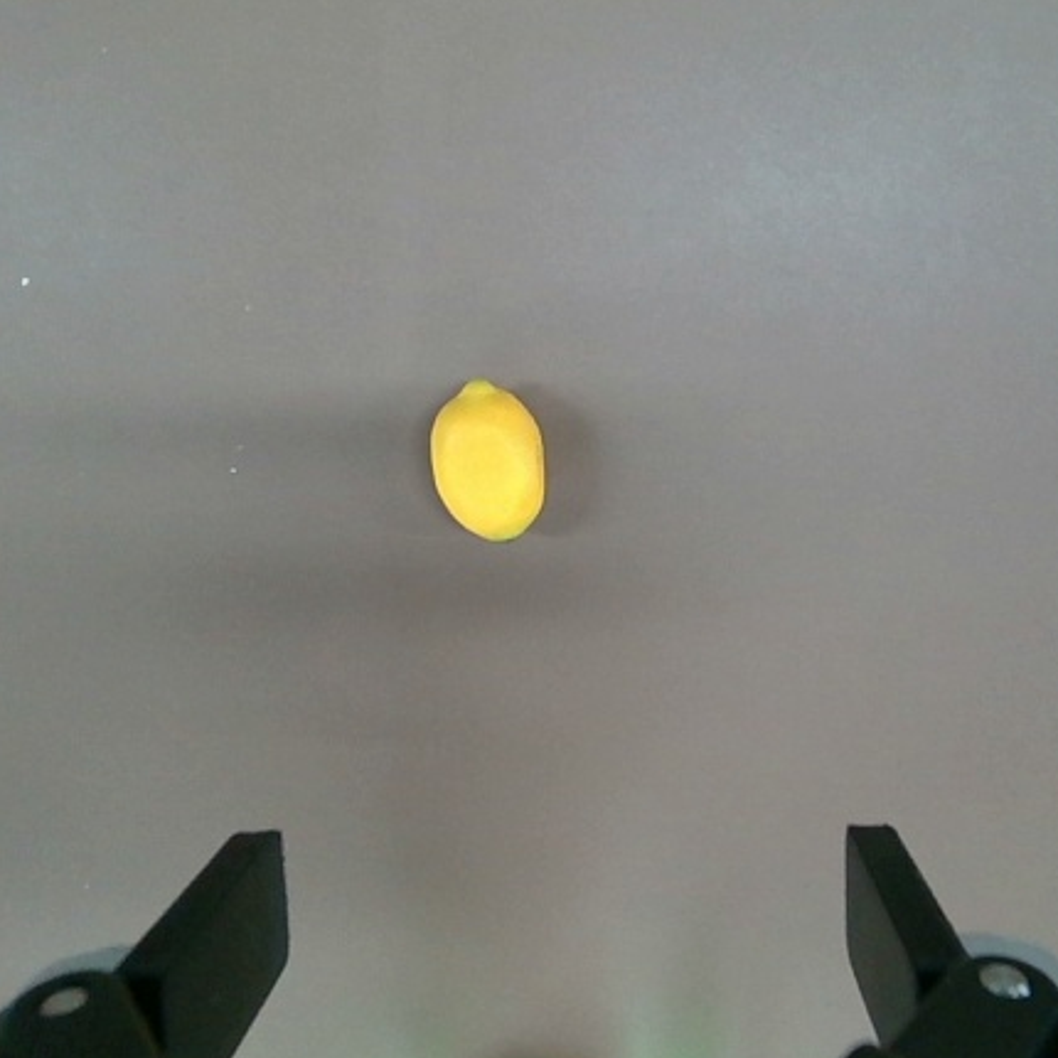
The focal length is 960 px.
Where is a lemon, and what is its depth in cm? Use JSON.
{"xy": [488, 458], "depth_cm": 51.7}
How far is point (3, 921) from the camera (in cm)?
64.9
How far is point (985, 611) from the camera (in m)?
0.58
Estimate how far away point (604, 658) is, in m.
0.59
